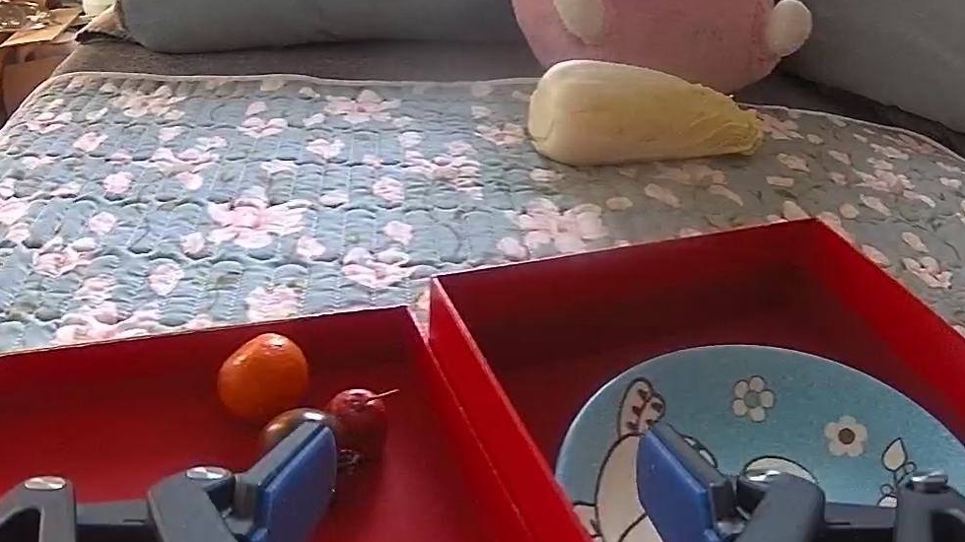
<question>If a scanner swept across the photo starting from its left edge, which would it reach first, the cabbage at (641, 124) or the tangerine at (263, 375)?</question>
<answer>the tangerine</answer>
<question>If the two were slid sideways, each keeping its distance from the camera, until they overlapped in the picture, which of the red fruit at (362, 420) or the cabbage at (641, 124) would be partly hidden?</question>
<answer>the cabbage</answer>
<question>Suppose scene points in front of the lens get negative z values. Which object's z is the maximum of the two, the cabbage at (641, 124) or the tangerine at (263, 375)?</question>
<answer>the tangerine</answer>
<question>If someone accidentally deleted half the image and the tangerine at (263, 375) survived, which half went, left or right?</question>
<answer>right</answer>
